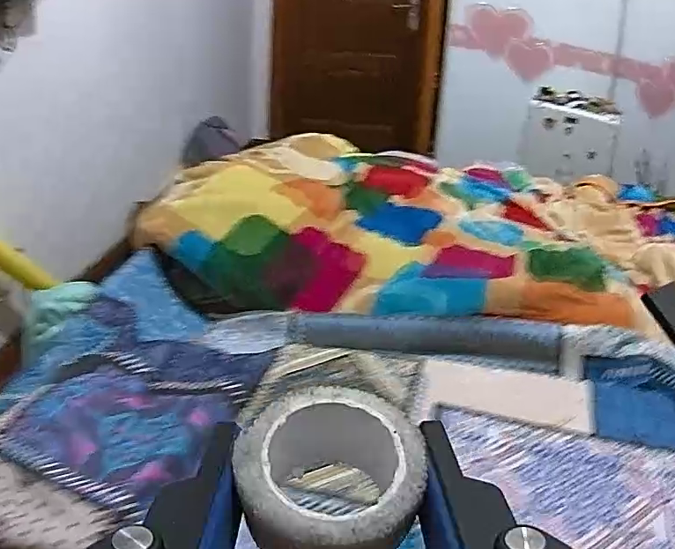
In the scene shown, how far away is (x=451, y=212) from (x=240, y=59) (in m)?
2.044

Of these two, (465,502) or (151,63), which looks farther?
(151,63)

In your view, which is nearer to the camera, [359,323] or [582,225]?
[359,323]

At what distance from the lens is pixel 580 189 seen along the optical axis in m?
1.335

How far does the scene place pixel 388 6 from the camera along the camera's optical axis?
259.8cm

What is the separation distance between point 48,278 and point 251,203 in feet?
2.278

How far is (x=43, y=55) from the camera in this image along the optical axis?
121.3cm

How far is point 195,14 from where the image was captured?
6.737ft

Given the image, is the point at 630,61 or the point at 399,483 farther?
the point at 630,61

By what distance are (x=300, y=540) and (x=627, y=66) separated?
8.060ft

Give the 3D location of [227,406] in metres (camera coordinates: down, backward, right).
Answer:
(0.137, -0.546, -0.114)

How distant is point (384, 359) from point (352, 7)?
250.0cm

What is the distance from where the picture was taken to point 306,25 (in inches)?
107.30

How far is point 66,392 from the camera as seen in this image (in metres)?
0.516

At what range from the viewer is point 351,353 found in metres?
0.666

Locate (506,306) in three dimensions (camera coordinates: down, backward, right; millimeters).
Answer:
(43, -735, 237)

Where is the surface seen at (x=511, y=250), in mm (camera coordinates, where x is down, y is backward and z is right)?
(-42, -892, 296)

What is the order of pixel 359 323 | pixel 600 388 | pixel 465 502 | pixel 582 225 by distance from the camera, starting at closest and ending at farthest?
pixel 465 502, pixel 600 388, pixel 359 323, pixel 582 225

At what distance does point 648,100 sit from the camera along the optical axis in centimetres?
201.7

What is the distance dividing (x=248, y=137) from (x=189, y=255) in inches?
86.43

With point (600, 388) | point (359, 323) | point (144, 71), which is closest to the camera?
point (600, 388)

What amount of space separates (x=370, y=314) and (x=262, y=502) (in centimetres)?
70.8

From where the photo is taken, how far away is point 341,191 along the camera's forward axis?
102.0 centimetres
